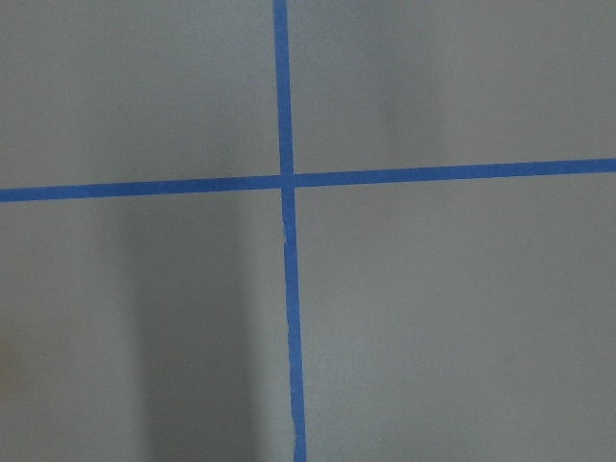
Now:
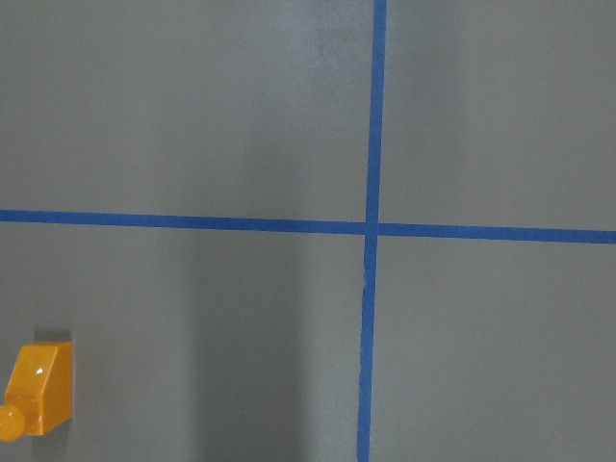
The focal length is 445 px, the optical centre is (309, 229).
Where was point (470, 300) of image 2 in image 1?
[394, 247]
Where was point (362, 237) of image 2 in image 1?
[278, 190]
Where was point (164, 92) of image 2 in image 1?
[48, 49]
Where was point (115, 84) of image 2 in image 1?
out of view
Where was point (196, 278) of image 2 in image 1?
[106, 249]
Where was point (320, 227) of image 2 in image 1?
[233, 183]
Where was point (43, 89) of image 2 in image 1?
out of view
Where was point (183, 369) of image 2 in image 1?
[102, 346]
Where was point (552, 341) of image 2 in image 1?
[480, 280]
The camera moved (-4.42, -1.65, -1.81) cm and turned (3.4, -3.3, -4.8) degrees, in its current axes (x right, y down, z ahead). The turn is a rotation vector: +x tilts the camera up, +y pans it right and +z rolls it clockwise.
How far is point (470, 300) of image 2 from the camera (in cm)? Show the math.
Match in image 1: (394, 247)
Lens distortion: small
With the camera's turn undone = (394, 247) rotated by (-3.4, 3.3, 4.8) degrees = (418, 282)
Shift in x = 418 − 470 = -52 px
Pixels from centre = 418 − 309 = 109 px
Depth = (focal length × move right − pixels from centre × move ahead) / shift = (445 × (-4.42) − 109 × (-1.81)) / (-52) = (-1966.9 − (-197.29)) / (-52) = -1769.61 / (-52) = 34.0 cm
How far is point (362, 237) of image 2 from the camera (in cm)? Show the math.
Match in image 1: (278, 190)
Lens distortion: small
With the camera's turn undone = (278, 190) rotated by (-3.4, 3.3, 4.8) degrees = (306, 215)
Shift in x = 306 − 362 = -56 px
Pixels from centre = 306 − 309 = -3 px
Depth = (focal length × move right − pixels from centre × move ahead) / shift = (445 × (-4.42) − (-3) × (-1.81)) / (-56) = (-1966.9 − 5.43) / (-56) = -1972.33 / (-56) = 35.2 cm
